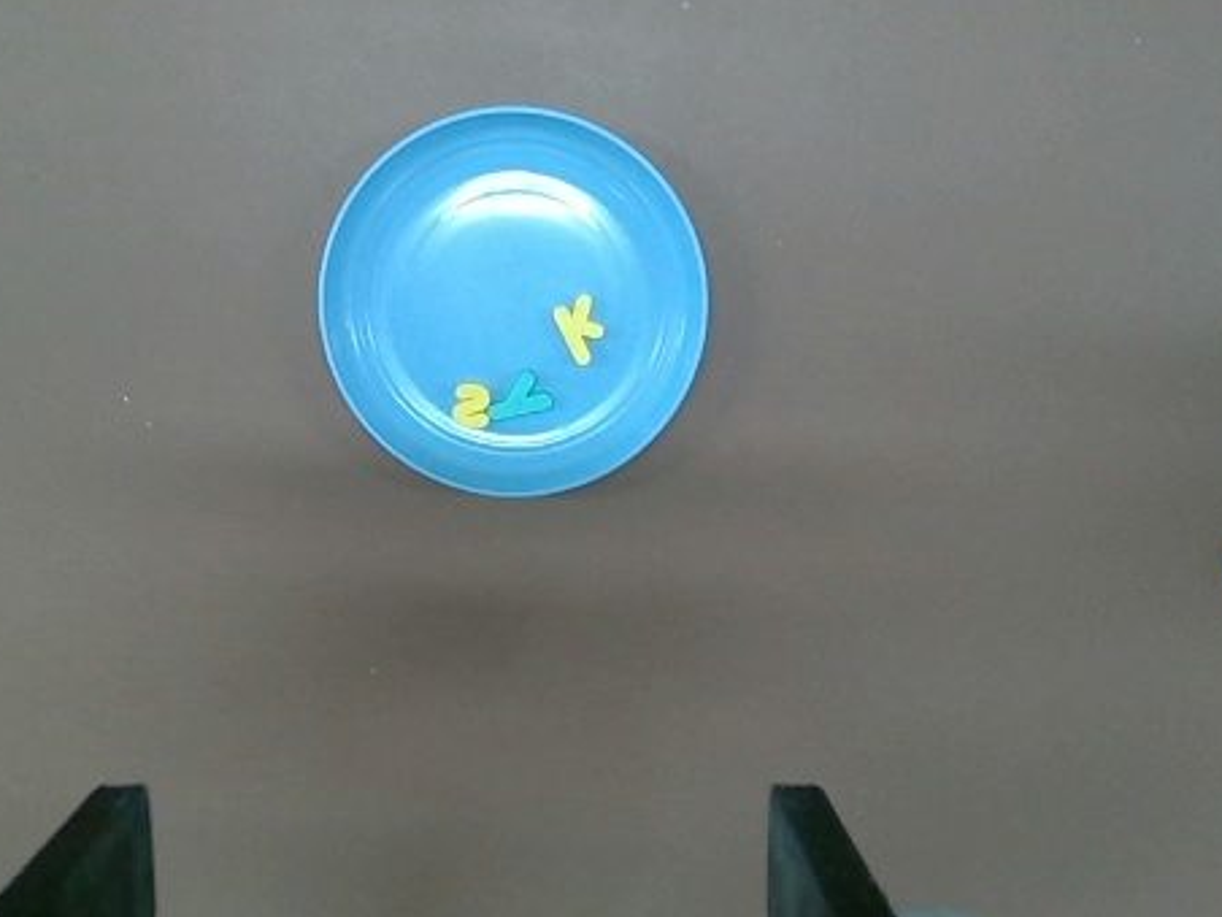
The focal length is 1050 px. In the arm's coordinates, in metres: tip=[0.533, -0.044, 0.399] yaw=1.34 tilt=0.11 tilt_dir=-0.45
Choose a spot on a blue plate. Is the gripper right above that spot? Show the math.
Blue plate: pixel (471, 269)
Spot straight below the gripper: (528, 381)
Gap right in the picture ~ -0.029 m
Gap up in the picture ~ 0.059 m
Picture right, in the arm's axes = (cos(yaw), sin(yaw)) = (cos(1.34), sin(1.34)) = (0.229, 0.973)
Picture up, in the arm's axes = (-sin(yaw), cos(yaw)) = (-0.973, 0.229)
Move = gap right * picture right + gap up * picture up = -0.029 * (0.229, 0.973) + 0.059 * (-0.973, 0.229) = (-0.064, -0.015) m
New position = tip + move = (0.533, -0.044) + (-0.064, -0.015) = (0.469, -0.059) m
Distance to move = sqrt((-0.064)**2 + (-0.015)**2) = 0.066 m
Lined up (within 0.02 m)? 0.066 >= 0.02, so no
